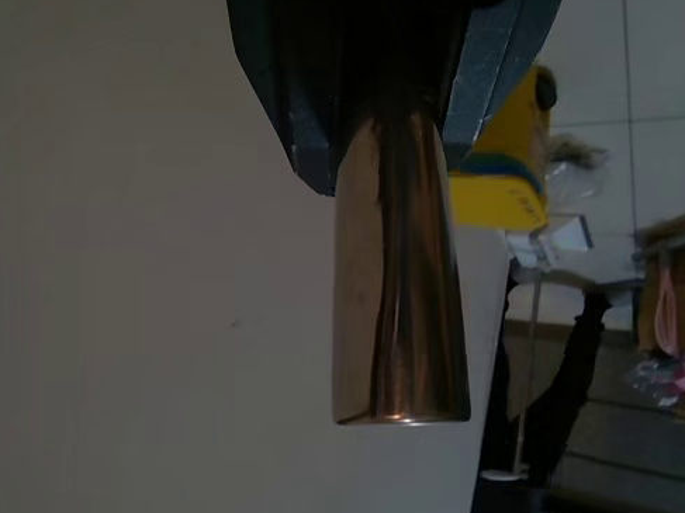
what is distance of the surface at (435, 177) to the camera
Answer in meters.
Roughly 0.071 m from the viewpoint.
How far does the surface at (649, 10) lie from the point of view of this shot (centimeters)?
83.5 cm.
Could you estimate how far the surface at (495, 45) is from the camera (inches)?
Looks like 2.6 in.
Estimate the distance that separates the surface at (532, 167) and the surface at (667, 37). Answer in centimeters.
It's about 28.2 cm.
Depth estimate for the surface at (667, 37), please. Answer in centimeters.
Its depth is about 86.1 cm.
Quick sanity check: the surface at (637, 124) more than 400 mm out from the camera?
Yep
